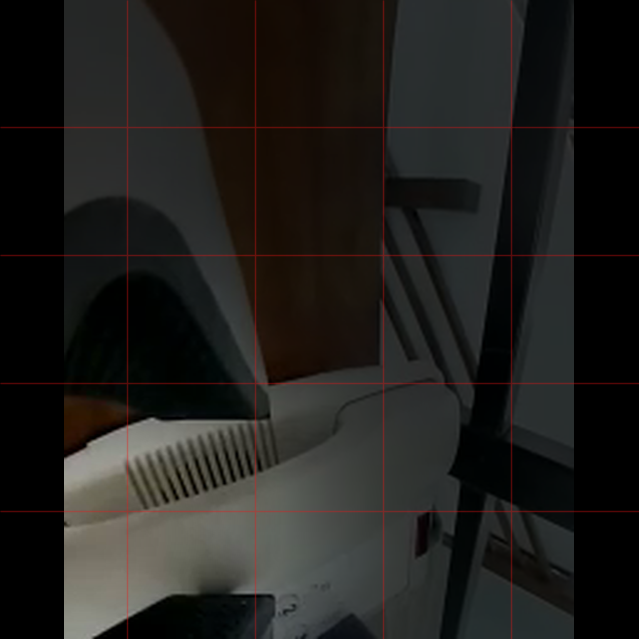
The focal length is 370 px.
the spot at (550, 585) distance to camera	160 cm
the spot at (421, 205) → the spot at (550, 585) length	246 cm
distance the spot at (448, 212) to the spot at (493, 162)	35 cm
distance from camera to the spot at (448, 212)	214 cm
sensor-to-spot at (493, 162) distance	195 cm
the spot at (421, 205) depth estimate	222 cm
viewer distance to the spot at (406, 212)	229 cm
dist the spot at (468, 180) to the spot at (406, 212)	39 cm
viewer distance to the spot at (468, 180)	204 cm
